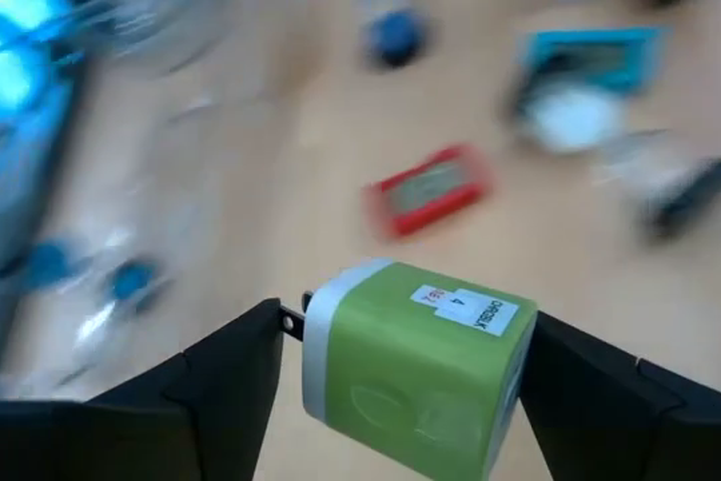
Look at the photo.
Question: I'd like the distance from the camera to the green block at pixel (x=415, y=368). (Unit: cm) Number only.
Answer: 7.3

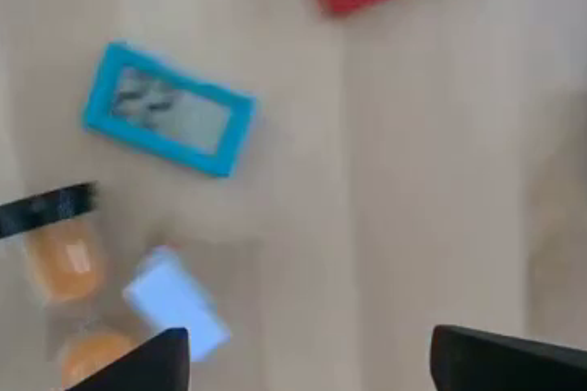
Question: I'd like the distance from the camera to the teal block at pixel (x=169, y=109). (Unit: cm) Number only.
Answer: 21.4

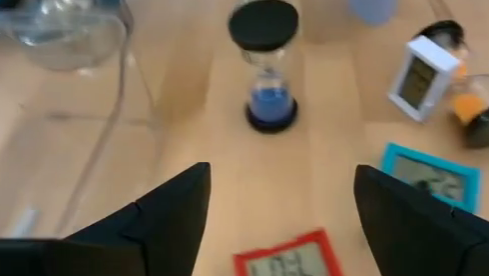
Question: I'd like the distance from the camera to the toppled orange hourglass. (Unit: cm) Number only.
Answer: 22.1

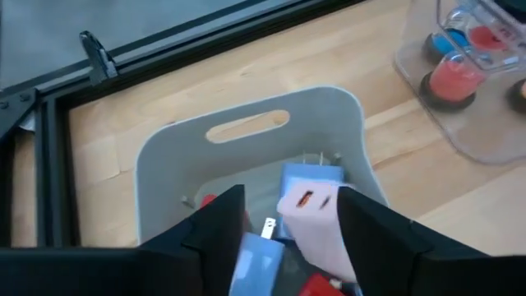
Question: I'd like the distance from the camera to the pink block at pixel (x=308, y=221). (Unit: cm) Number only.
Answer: 14.5

